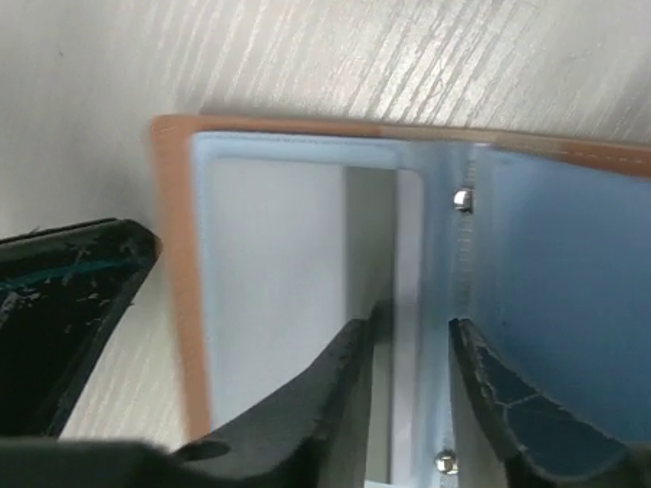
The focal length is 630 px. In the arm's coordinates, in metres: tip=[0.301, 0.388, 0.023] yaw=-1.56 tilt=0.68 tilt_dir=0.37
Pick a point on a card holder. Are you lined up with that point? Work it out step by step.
Card holder: pixel (522, 257)
Spot straight below the gripper: (408, 330)
Error right in the image ~ 0.027 m
Error up in the image ~ 0.022 m
Image right, in the arm's axes = (cos(yaw), sin(yaw)) = (cos(-1.56), sin(-1.56)) = (0.011, -1.000)
Image up, in the arm's axes = (-sin(yaw), cos(yaw)) = (1.000, 0.011)
Move = error right * image right + error up * image up = 0.027 * (0.011, -1.000) + 0.022 * (1.000, 0.011) = (0.022, -0.027) m
Target = tip + move = (0.301, 0.388) + (0.022, -0.027) = (0.323, 0.361) m
Distance to move = sqrt(0.022**2 + (-0.027)**2) = 0.035 m
Lined up (within 0.02 m)? 0.035 >= 0.02, so no
